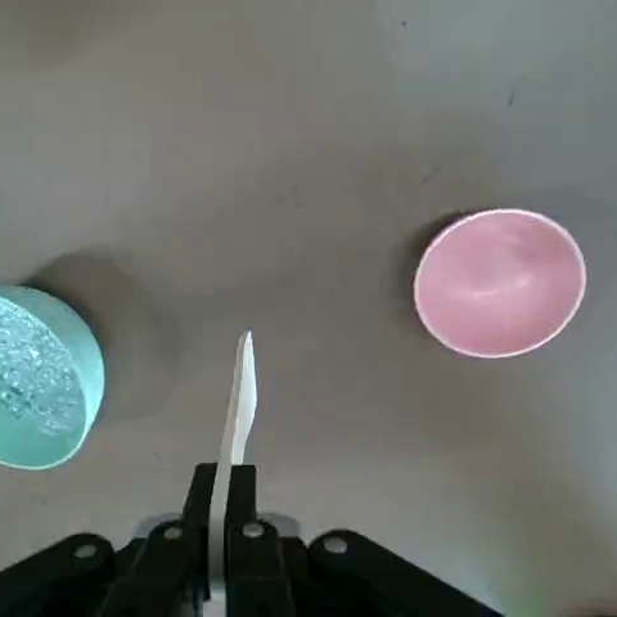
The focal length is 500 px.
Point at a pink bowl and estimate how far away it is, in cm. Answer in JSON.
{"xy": [501, 277], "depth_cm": 41.0}
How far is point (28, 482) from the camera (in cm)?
67.6
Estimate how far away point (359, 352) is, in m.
0.49
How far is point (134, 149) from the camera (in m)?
0.46
